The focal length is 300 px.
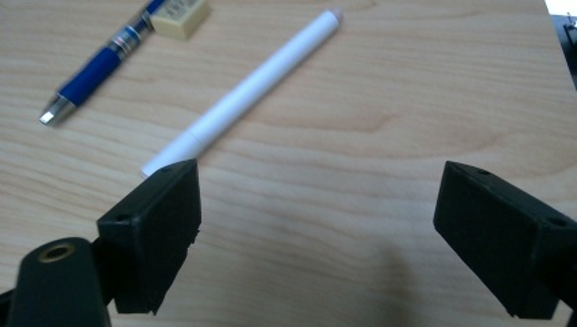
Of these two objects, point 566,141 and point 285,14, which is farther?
point 285,14

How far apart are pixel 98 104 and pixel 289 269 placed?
0.137m

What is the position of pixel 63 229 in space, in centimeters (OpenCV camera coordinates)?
(-9.7, 2.8, 12.7)

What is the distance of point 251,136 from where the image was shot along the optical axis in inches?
5.78

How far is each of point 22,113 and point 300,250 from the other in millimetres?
169

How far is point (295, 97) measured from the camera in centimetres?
15.9

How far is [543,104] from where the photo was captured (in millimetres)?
150

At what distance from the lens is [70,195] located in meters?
0.135

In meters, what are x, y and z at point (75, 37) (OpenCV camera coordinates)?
(-0.140, -0.084, 0.194)

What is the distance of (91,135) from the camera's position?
15.1 centimetres

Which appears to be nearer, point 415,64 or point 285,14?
point 415,64

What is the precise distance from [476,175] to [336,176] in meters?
0.061

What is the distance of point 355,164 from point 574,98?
0.121m

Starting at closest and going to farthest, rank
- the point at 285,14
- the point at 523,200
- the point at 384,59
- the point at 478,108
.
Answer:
the point at 523,200 → the point at 478,108 → the point at 384,59 → the point at 285,14

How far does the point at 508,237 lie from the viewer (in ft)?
0.225

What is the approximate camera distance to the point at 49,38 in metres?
0.194

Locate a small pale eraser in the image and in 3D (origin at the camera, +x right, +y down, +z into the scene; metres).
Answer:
(180, 17), at (-0.065, -0.090, 0.179)

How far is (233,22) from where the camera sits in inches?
7.63
